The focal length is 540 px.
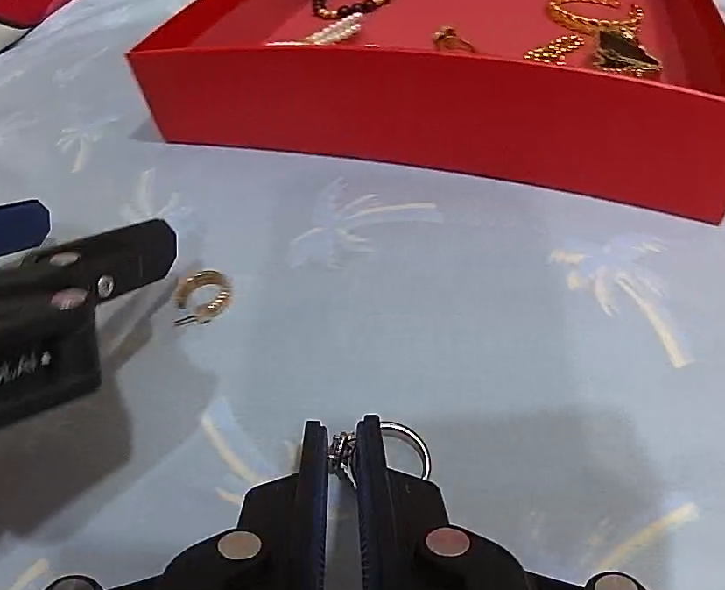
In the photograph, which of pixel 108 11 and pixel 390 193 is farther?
pixel 108 11

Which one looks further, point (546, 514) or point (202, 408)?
point (202, 408)

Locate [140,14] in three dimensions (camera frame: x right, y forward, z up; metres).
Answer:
(-0.180, 0.377, 0.232)

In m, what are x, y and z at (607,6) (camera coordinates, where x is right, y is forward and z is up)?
(0.152, 0.277, 0.178)

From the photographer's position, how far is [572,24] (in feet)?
0.846

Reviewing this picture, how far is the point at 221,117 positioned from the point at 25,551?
6.93 inches

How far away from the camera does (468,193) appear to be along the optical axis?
7.30 inches

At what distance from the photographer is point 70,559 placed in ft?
0.381

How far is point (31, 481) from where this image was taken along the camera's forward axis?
0.433 feet

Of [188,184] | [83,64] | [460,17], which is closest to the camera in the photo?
[188,184]

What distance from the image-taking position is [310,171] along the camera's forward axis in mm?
205

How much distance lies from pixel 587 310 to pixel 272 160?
0.134m

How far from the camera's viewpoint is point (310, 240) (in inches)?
7.09

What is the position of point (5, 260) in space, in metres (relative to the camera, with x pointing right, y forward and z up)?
(-0.152, 0.195, 0.015)

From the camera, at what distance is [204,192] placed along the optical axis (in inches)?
8.09

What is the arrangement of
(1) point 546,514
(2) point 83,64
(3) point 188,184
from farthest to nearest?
1. (2) point 83,64
2. (3) point 188,184
3. (1) point 546,514

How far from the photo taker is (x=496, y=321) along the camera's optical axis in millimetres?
150

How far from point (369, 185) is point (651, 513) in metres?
0.141

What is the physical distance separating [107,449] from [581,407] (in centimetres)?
13.0

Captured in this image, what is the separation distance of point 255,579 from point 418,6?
0.317m

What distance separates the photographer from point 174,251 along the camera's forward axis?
159mm

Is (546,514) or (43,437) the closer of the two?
(546,514)

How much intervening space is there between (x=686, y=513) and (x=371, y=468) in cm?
7.9
